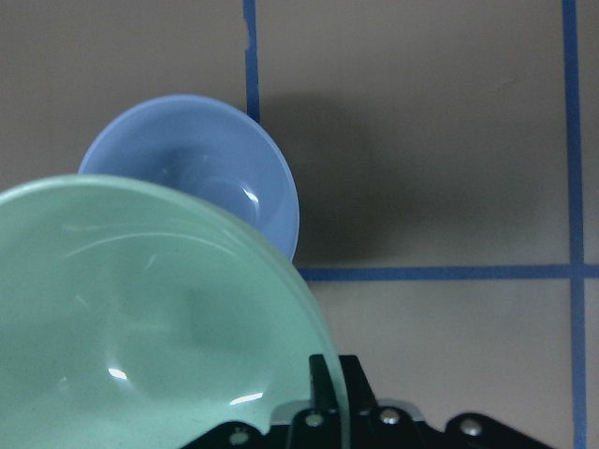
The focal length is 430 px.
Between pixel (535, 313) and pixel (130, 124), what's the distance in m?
0.318
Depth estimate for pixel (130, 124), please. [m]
0.284
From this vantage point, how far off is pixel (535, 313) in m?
0.323
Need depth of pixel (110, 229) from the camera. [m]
0.165
